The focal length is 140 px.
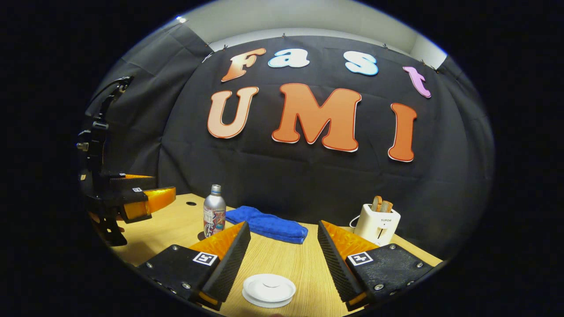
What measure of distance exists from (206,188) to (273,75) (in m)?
0.791

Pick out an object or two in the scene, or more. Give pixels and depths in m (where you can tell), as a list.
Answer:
- white teacup lid (269, 288)
- bottle (214, 215): 0.324 m
- white toaster (377, 223): 0.317 m
- folded blue towel (266, 225): 0.487 m

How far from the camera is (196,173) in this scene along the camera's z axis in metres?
0.702

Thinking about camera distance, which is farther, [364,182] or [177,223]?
[364,182]

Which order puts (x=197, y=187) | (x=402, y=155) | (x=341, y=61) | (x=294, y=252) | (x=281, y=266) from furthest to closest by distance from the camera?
(x=197, y=187)
(x=341, y=61)
(x=402, y=155)
(x=294, y=252)
(x=281, y=266)

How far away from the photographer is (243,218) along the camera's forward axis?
520 millimetres

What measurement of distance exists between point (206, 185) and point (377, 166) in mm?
845

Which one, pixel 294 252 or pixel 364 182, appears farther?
pixel 364 182

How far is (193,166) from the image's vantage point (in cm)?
70.6

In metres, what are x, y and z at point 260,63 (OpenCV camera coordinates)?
(-0.139, -0.681, 0.649)

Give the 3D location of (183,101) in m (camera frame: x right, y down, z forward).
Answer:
(-0.732, -0.508, 0.754)

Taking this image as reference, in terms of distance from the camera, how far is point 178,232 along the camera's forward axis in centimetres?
31.4

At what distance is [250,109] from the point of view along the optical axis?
0.637 m

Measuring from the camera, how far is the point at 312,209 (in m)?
0.579

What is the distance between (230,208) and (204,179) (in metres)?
0.236

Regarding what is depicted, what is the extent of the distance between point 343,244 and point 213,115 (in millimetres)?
815

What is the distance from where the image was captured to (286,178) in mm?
598

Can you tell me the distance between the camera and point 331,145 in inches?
21.26
